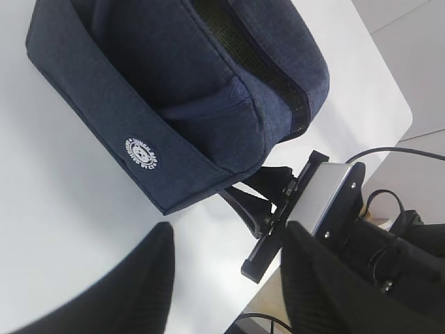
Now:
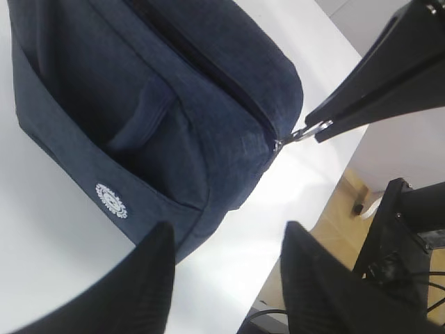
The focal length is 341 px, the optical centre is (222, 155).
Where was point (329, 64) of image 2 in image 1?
[365, 80]
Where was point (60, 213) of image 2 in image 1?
[77, 174]
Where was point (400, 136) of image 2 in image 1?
[416, 167]
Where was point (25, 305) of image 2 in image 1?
[27, 259]
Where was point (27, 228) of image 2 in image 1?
[43, 183]
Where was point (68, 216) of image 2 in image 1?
[85, 179]
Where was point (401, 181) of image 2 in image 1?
[414, 213]
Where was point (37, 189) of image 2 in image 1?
[60, 146]
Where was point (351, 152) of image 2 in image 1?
[370, 173]
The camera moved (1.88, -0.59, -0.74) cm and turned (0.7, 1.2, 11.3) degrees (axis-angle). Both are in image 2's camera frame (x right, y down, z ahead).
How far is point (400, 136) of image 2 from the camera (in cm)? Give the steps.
Same point in image 1: (416, 167)
Lens distortion: small
With the camera's turn undone = (416, 167) rotated by (-0.7, -1.2, -11.3) degrees = (406, 134)
Disparity in x = 406 - 400 = 6 px, too small to triangulate
Depth by eye ≈ 154.0 cm
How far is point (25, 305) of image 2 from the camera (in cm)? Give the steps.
Same point in image 1: (27, 259)
Lens distortion: small
With the camera's turn undone = (27, 259) rotated by (-0.7, -1.2, -11.3) degrees = (42, 302)
Disparity in x = 42 - 25 = 17 px
Pixels from centre = 42 - 222 = -180 px
Depth = (focal length × move right - pixels from centre × move ahead) / disparity = (341 × 1.88 - (-180) × (-0.74)) / 17 = (641.08 - 133.2) / 17 = 507.88 / 17 = 29.9 cm
